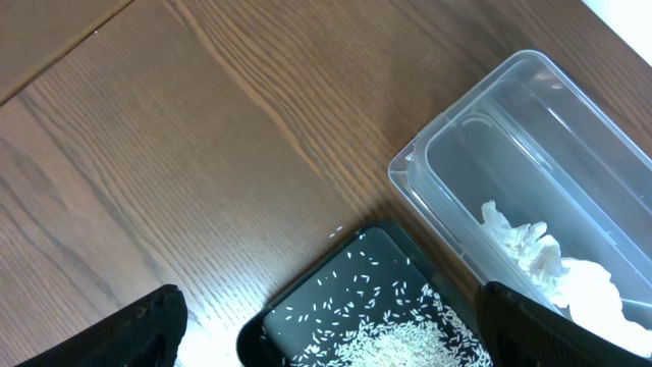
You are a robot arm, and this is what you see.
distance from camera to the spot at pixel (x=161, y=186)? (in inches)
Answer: 14.0 inches.
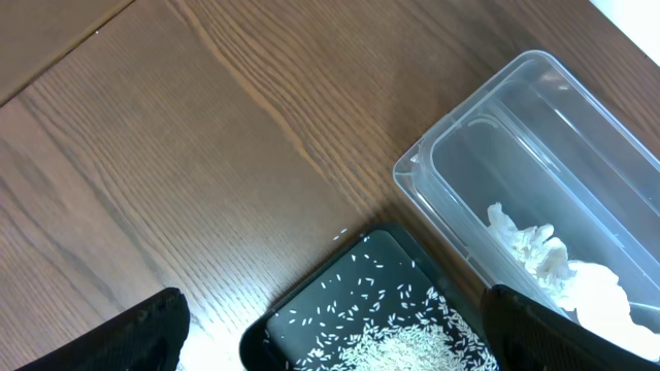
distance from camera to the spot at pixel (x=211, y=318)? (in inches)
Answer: 13.3 inches.
